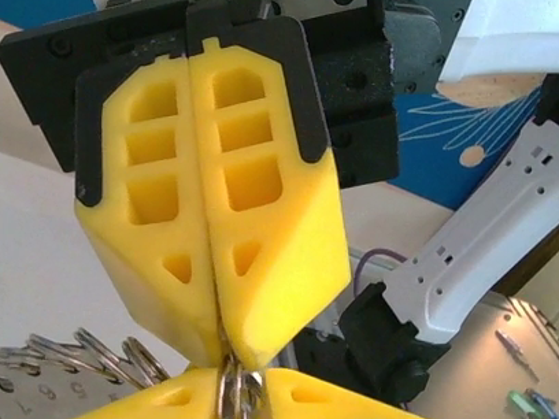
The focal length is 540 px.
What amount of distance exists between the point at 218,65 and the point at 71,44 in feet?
0.149

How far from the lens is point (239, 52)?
11.5 centimetres

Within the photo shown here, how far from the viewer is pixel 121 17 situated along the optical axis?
0.129 meters

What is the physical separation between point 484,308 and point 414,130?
360 millimetres

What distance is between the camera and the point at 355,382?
530 mm

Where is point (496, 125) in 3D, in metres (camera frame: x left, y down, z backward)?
(-0.299, -0.118, -0.769)

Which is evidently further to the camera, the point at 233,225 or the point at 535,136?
the point at 535,136

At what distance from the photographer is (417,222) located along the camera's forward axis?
851 mm

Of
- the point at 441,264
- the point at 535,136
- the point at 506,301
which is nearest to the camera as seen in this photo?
the point at 535,136

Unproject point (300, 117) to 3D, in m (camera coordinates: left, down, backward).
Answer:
(-0.004, -0.018, -0.105)

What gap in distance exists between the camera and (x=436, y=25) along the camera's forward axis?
0.754 ft

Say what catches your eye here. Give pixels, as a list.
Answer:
- ring (241,415)
- numbered metal tag (2,393)

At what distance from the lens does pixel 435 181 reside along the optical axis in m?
0.809

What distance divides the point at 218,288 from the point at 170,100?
0.152 ft

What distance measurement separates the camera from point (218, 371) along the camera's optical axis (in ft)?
0.292

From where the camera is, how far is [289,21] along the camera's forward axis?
0.118m

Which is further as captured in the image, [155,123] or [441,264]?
[441,264]

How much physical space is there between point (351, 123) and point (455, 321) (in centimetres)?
35.7
